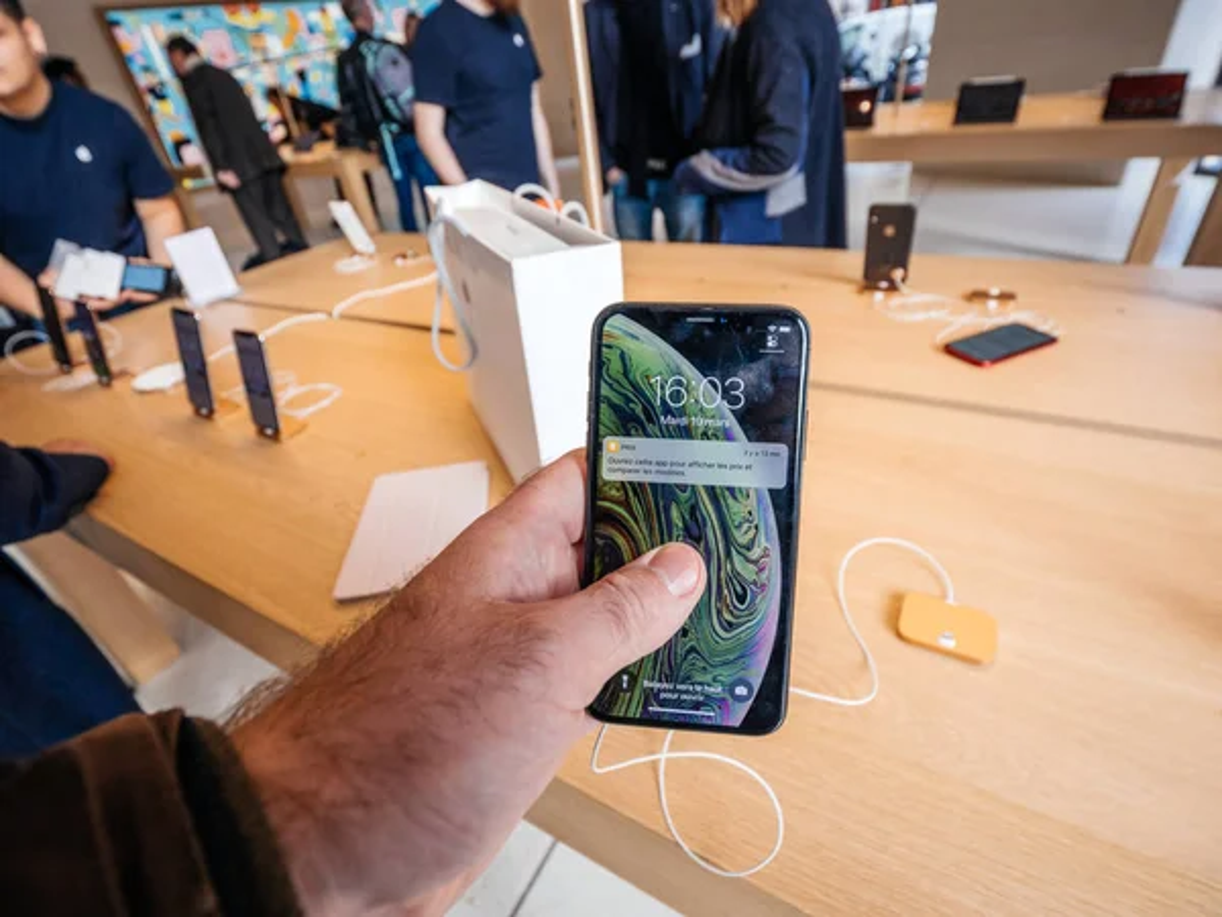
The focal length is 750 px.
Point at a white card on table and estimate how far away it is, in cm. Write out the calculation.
Position in the image: (410, 524)
Edges: (332, 594), (483, 463)
Apparent size = √((483 - 332)² + (594 - 463)²) = 200 px
True size ≈ 15.1 cm
Distance = focal length · true size / apparent size = 750 · 15.1 / 200 = 56.6 cm
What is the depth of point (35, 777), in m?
0.255
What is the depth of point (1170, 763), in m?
0.368
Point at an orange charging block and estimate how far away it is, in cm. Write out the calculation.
Position in the image: (950, 628)
Edges: (901, 610), (996, 646)
Apparent size = √((996 - 901)² + (646 - 610)²) = 102 px
True size ≈ 6.0 cm
Distance = focal length · true size / apparent size = 750 · 6.0 / 102 = 44.1 cm
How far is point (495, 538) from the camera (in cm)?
38.8
